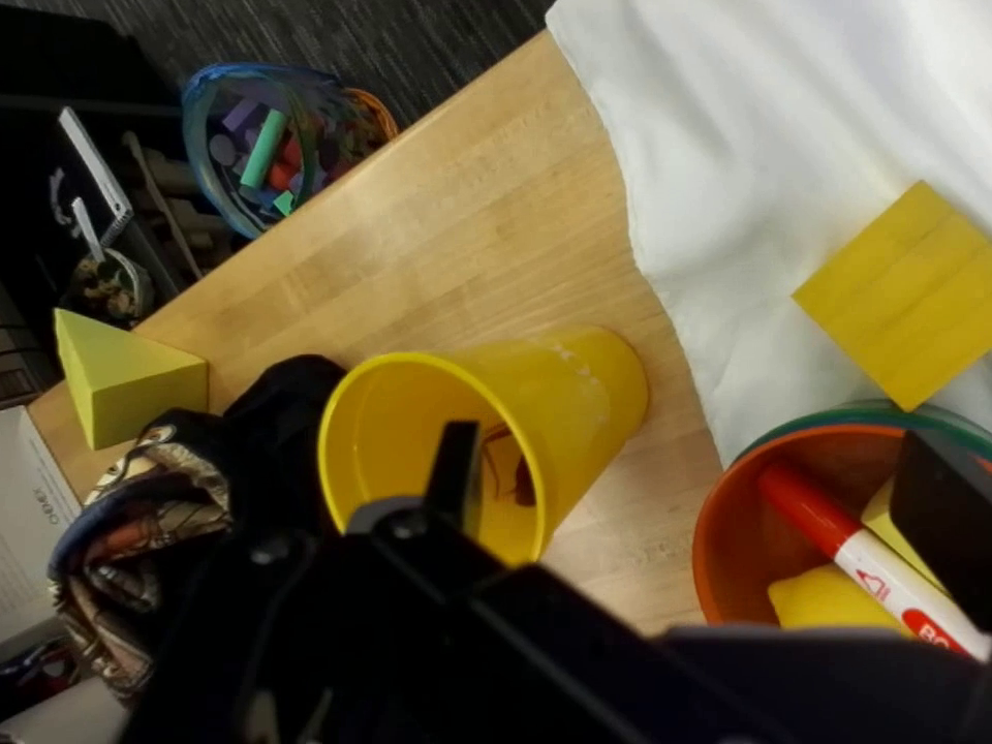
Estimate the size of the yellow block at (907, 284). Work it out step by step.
Real size ~ 5.0 cm
Edges: (859, 234), (979, 358)
Size in pixels = sqrt((979 - 859)**2 + (358 - 234)**2) = 173 px
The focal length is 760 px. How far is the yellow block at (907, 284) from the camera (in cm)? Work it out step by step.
Distance from the camera = focal length * real size / size in pixels = 760 * 5.0 / 173 = 22.0 cm
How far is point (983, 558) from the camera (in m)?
0.129
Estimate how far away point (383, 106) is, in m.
1.500
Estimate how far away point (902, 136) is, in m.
0.260
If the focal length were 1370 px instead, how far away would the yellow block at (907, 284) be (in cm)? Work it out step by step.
Distance from the camera = focal length * real size / size in pixels = 1370 * 5.0 / 173 = 39.6 cm
